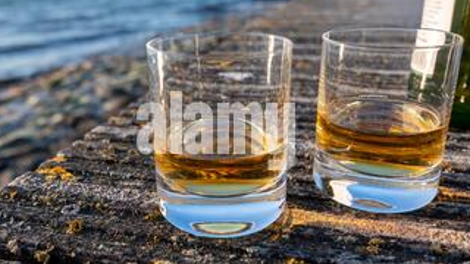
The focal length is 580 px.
The length of the glass base at (376, 189) is about 6.5 cm.
The segment joining the glass base at (376, 189) and the whisky glass at (221, 131) has a length of 8.8 cm.
In real life, the whisky glass at (221, 131) is about 10.4 cm long.
The whisky glass at (221, 131) is roughly 6.8 cm across.
